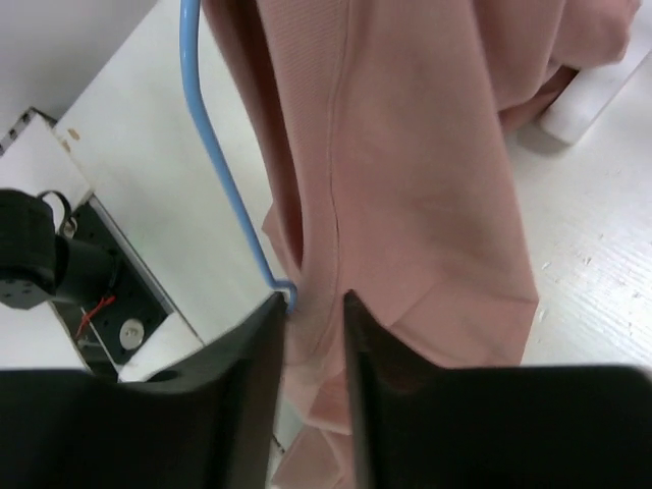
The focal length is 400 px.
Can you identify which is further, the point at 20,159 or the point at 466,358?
the point at 20,159

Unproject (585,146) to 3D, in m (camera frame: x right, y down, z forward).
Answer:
(0.193, -0.076, 0.298)

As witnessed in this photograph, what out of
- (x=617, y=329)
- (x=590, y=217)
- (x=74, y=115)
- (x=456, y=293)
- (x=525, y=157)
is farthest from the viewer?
(x=74, y=115)

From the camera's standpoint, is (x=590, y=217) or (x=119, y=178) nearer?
(x=590, y=217)

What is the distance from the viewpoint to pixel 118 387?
0.129 ft

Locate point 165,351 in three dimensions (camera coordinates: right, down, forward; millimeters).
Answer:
(-156, 101, 386)

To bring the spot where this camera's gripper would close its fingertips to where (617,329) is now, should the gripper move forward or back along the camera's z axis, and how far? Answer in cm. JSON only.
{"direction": "forward", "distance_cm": 11.2}

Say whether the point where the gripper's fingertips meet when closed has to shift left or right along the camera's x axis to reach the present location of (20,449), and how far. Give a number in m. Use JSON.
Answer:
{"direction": "left", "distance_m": 0.018}

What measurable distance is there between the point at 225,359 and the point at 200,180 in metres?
0.375

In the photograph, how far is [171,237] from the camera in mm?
422

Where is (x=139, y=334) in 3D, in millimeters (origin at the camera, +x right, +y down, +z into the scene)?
(-188, 87, 398)

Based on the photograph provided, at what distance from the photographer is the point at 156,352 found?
389 mm

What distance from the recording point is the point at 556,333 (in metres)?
0.273

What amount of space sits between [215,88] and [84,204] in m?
0.214

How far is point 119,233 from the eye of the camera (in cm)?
45.3

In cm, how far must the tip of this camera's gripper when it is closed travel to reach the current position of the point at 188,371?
7.5

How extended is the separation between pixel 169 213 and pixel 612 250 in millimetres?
401

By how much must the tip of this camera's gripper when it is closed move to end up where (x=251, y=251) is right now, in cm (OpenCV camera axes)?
(-6.7, -1.6, 23.1)

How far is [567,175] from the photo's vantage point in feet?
0.975

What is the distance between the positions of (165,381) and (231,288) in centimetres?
31.6

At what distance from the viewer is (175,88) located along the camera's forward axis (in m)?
0.483

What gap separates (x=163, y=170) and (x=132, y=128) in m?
0.089

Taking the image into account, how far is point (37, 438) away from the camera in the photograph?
3.0 centimetres

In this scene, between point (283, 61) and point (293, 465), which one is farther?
point (293, 465)

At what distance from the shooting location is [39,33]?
1.741ft

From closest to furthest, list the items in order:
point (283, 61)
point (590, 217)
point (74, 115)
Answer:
point (283, 61)
point (590, 217)
point (74, 115)

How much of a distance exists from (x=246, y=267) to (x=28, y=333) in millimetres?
297
